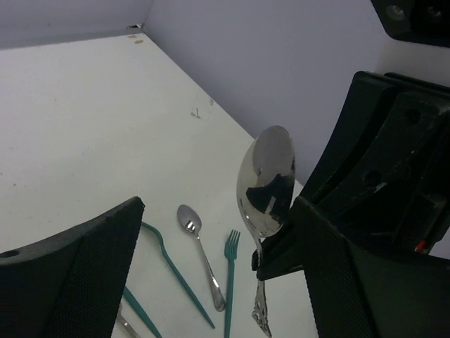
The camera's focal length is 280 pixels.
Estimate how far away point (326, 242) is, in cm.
9.5
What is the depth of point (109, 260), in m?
0.108
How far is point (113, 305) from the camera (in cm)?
11.3
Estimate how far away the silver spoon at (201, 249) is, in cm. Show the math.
True size ≈ 16.4 cm
Opposite edges: (183, 205), (225, 305)
Apparent size = √((225 − 183)² + (305 − 205)²) = 108 px
Distance = focal length × true size / apparent size = 280 × 16.4 / 108 = 42.5 cm
